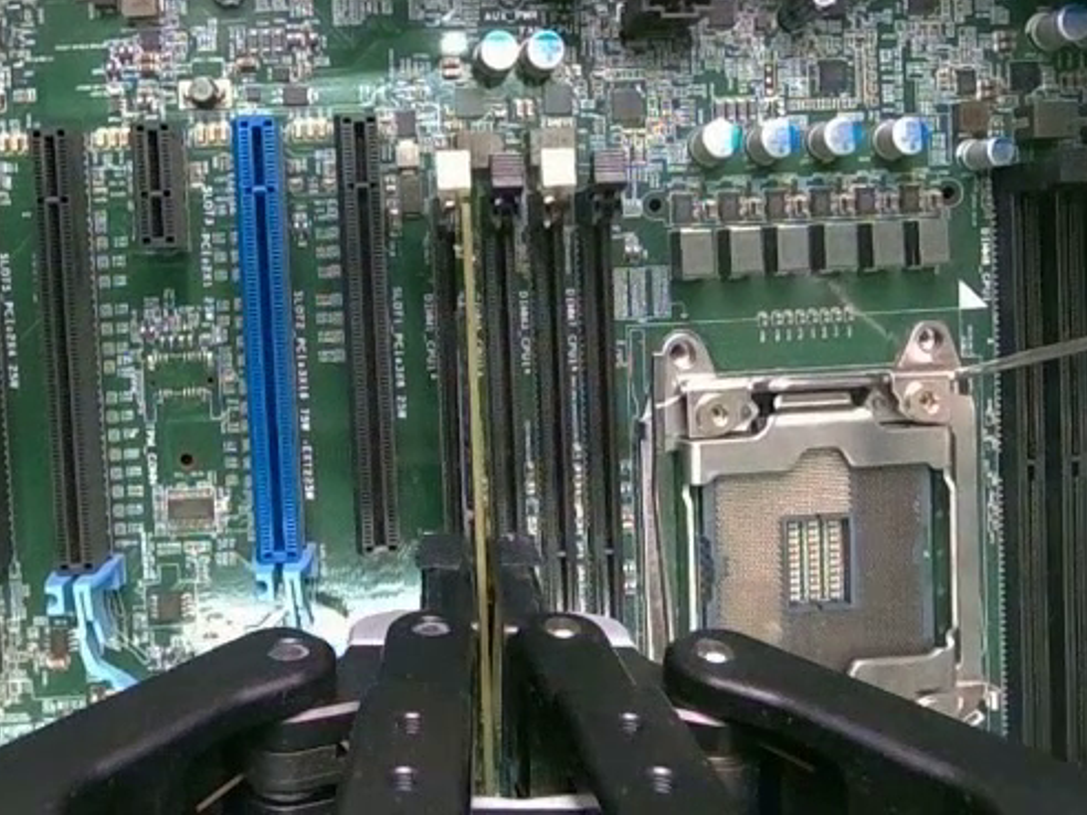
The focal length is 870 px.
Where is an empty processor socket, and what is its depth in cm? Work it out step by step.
Position in the image: (822, 528)
Edges: (684, 527), (980, 516)
Apparent size = sqrt((980 - 684)^2 + (527 - 516)^2) = 296 px
Physical size ≈ 6.8 cm
Depth = focal length * physical size / apparent size = 870 * 6.8 / 296 = 20.0 cm
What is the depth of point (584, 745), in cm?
8.1
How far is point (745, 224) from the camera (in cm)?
18.8
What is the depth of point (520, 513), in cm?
18.6
